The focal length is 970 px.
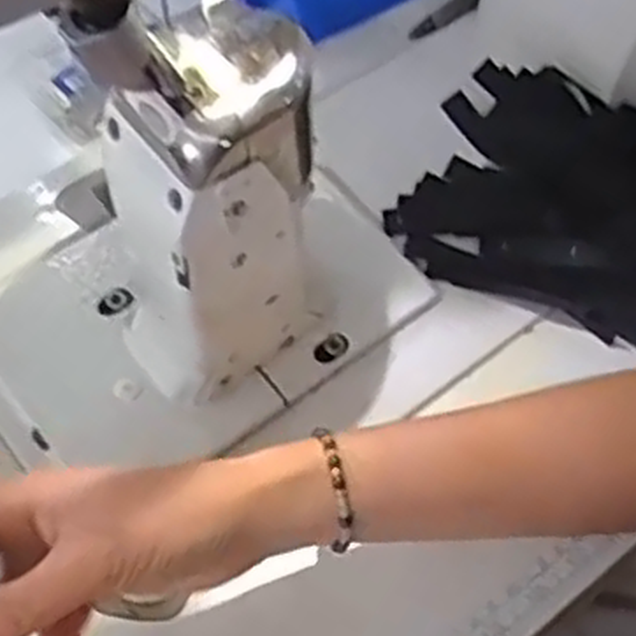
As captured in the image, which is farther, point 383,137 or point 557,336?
point 383,137

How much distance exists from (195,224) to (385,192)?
7.45 inches

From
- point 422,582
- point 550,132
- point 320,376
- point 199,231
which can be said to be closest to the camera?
point 199,231

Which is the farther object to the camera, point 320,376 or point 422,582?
point 320,376

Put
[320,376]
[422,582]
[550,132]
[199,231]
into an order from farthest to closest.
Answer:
[550,132], [320,376], [422,582], [199,231]

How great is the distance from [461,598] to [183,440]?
14.4cm

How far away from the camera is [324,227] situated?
506 millimetres

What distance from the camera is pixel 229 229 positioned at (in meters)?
0.363

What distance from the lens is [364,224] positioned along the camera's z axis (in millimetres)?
514

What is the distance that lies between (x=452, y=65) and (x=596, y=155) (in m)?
0.100

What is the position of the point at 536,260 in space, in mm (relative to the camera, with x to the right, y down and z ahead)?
(109, -29, 484)

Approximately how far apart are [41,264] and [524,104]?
0.266 m

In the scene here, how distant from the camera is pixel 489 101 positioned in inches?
21.30

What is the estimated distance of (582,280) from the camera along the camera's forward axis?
47.8cm

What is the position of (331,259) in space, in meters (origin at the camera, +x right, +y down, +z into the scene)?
(0.007, -0.029, 0.492)

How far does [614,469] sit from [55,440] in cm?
25.3

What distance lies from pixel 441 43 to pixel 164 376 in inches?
10.23

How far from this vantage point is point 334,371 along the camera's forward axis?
1.538 feet

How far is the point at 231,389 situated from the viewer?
459 mm

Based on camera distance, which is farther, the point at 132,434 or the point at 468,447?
the point at 132,434

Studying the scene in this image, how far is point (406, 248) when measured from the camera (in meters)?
0.503

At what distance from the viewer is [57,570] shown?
0.326m

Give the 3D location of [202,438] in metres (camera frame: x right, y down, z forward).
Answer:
(-0.052, 0.055, 0.448)
